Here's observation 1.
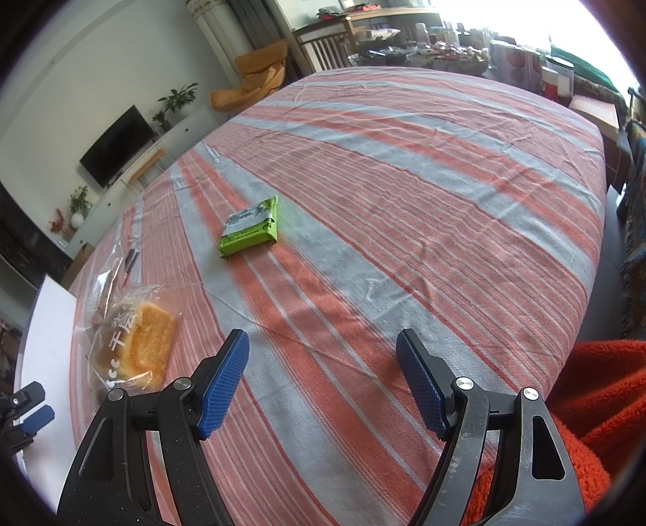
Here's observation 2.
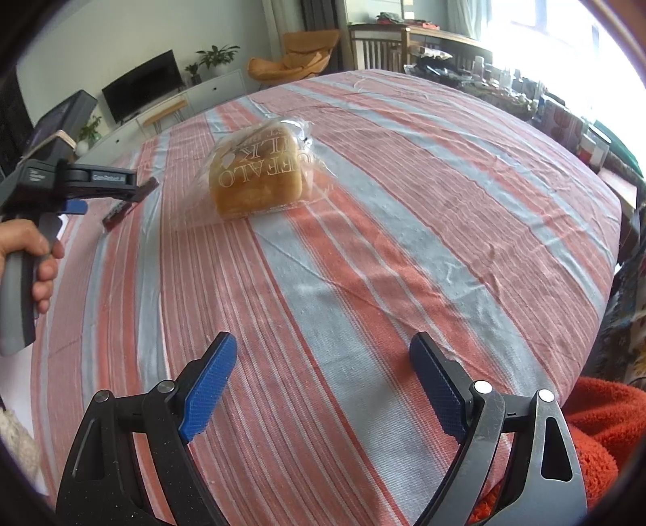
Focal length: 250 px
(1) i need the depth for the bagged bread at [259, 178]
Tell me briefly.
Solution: It's roughly 16.1 cm from the lens.
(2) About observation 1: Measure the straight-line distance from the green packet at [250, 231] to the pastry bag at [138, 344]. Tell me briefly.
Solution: Straight line: 12.8 cm.
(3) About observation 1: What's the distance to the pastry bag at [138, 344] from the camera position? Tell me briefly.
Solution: 14.0 cm from the camera.
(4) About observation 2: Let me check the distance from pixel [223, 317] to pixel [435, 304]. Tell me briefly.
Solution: About 12.1 cm.
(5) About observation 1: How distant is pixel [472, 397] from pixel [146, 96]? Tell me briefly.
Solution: roughly 311.0 cm
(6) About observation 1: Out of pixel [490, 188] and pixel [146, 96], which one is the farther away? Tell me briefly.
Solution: Pixel [146, 96] is deeper.
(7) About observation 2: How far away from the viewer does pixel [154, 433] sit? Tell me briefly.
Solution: Roughly 4.6 cm.
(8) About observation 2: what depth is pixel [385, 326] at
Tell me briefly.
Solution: Close to 12.2 cm.
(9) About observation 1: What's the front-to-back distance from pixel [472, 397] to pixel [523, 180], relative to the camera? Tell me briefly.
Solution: Around 8.2 cm, I think.
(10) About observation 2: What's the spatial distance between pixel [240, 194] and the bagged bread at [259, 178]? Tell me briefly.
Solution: The distance is about 1.8 cm.
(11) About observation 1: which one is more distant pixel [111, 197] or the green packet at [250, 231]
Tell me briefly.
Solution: It's pixel [111, 197].
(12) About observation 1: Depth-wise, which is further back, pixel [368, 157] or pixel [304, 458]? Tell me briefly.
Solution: Pixel [368, 157] is the farther one.
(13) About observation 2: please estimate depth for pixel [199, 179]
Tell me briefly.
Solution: Roughly 24.1 cm.
